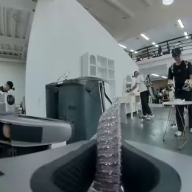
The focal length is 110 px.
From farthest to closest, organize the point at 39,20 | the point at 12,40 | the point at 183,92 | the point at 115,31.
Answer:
1. the point at 115,31
2. the point at 12,40
3. the point at 183,92
4. the point at 39,20

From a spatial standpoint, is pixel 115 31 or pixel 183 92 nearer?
pixel 183 92

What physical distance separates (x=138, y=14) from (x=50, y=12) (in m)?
5.964

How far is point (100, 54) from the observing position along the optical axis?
2821 millimetres

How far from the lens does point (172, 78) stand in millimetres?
1651

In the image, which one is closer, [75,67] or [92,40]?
[75,67]

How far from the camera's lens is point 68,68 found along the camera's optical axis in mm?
2358

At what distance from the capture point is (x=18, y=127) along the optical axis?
0.383ft

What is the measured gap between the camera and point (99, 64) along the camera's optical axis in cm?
279.5

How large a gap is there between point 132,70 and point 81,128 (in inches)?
132.68

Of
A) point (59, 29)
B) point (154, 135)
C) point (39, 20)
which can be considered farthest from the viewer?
point (59, 29)

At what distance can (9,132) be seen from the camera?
0.113 meters

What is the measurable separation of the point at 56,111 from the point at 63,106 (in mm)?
391

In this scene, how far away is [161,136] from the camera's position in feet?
5.797

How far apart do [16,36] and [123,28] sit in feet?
18.898

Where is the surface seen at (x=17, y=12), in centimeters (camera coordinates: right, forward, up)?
(-169.1, 170.4, 165.9)

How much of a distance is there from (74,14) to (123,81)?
2.492m

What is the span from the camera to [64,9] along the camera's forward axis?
222.4cm

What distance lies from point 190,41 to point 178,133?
16.541 feet

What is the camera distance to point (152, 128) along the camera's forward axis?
2248mm

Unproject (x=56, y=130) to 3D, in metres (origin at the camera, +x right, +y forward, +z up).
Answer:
(-0.050, 0.135, -0.043)

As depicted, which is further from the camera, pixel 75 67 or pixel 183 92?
pixel 75 67

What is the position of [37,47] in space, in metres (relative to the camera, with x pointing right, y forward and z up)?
(-0.786, 1.324, 0.627)
